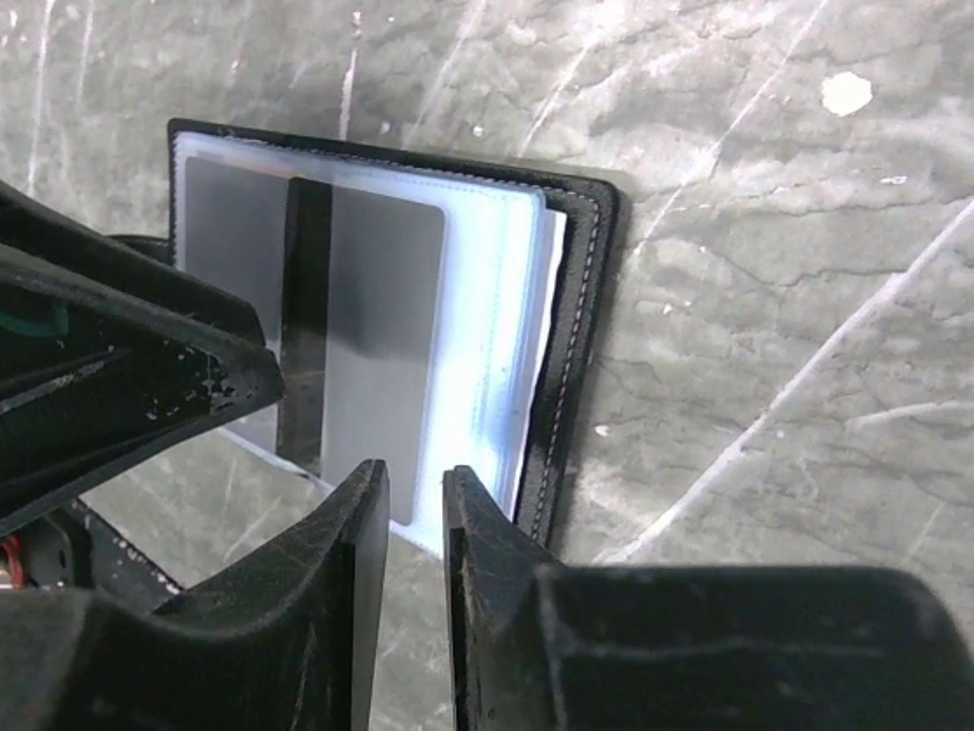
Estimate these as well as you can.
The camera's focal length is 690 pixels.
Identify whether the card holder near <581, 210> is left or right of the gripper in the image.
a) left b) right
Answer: b)
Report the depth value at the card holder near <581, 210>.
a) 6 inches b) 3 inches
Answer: a)
